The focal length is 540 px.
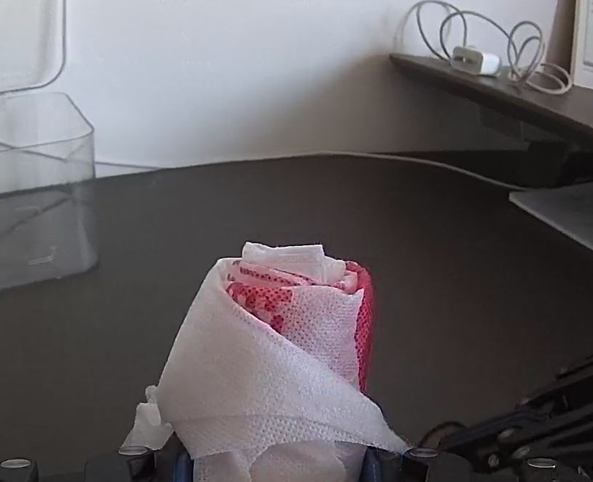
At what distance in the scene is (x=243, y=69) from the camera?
586 millimetres

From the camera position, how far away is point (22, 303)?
0.34m

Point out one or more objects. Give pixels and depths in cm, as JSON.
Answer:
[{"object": "dark table", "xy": [455, 255], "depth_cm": 47.4}, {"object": "shopping bag", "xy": [280, 373], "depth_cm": 10.3}]

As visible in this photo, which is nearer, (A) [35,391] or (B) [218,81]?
(A) [35,391]

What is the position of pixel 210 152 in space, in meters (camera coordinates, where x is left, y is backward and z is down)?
(0.096, -0.608, -0.102)

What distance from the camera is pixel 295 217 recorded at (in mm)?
506

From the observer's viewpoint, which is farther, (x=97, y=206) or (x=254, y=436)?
(x=97, y=206)

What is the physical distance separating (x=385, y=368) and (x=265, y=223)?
20.5 cm

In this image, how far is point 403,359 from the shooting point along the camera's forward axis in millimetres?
332

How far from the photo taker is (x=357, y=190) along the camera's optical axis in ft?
1.92

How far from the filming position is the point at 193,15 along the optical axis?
20.93 inches

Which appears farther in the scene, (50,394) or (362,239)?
(362,239)

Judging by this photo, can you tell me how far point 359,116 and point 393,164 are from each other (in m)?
0.08

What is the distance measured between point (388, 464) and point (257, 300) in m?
0.04

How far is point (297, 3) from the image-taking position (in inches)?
22.93

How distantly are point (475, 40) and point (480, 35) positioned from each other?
0.01m

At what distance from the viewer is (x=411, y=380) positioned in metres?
0.32

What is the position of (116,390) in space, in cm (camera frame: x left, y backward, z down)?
(9.9, -27.8, 8.0)
